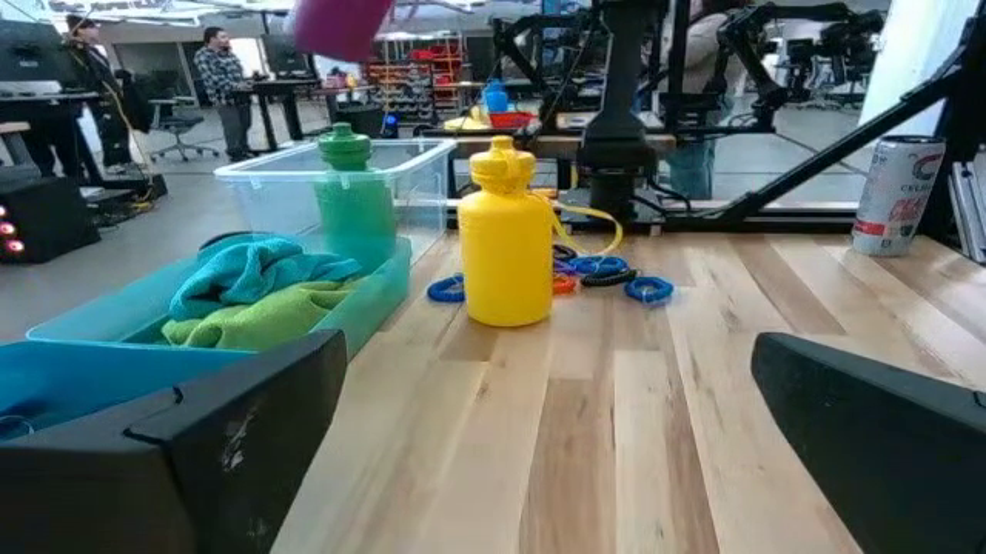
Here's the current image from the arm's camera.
Laying a cloth over one half of the frame, right or left, which half leaves the part of the teal cloth at (248,270) covered? left
Assuming the lens faces north, is the green bottle at (355,194) west or east of the yellow bottle at (504,216)? west
A mislabeled point sits on the yellow bottle at (504,216) although it was supposed to mark the green bottle at (355,194). Is the mistake an offset to the right or left? right
